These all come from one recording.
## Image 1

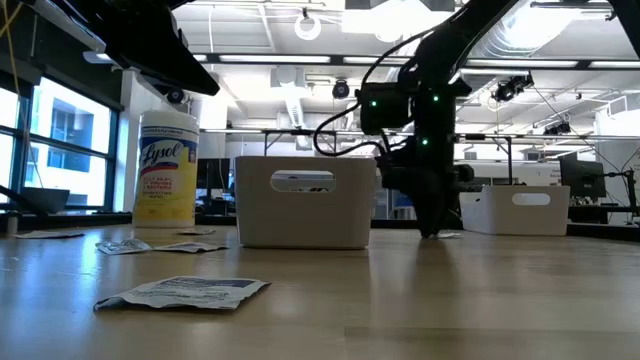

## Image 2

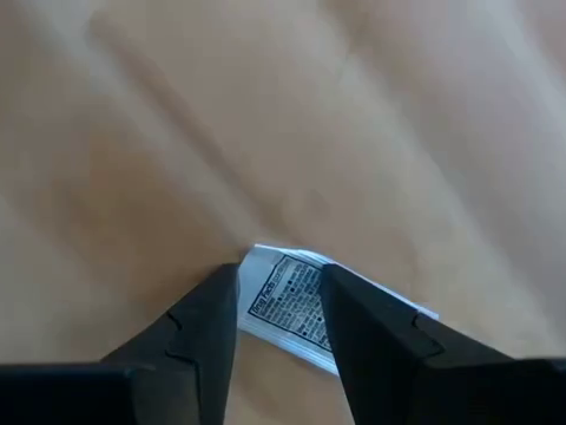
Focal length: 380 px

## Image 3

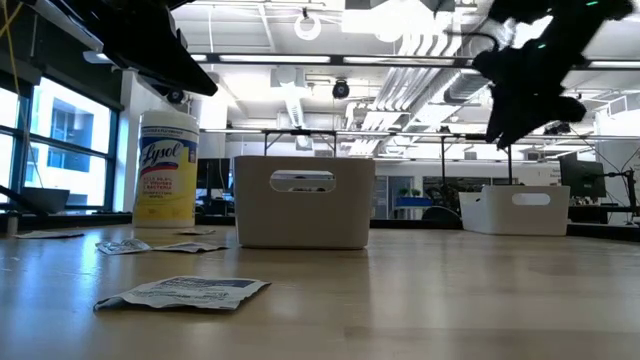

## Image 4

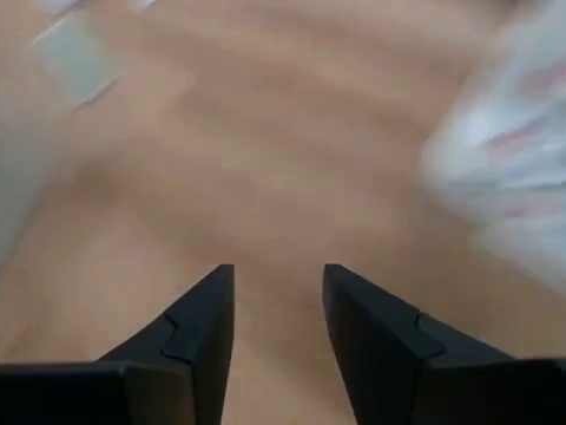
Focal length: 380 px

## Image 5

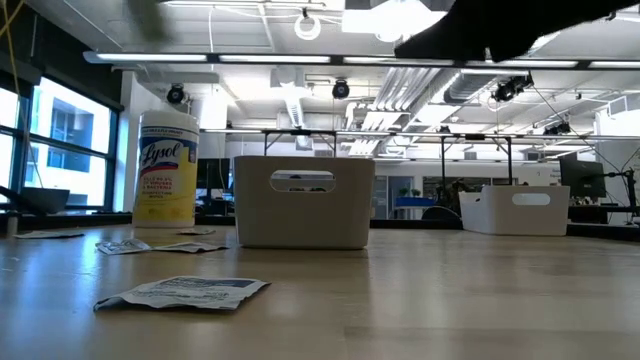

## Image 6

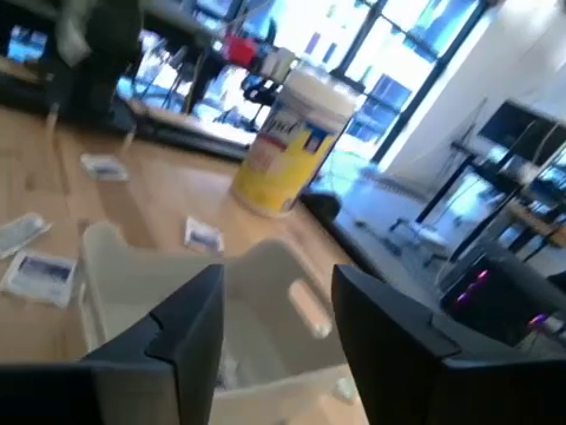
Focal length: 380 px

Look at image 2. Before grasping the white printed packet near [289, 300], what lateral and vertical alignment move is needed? 0.1 cm to the right, 0.5 cm down
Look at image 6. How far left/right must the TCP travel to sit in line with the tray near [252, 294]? 0.6 cm to the left
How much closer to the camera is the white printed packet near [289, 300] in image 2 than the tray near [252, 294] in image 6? 27.7 cm
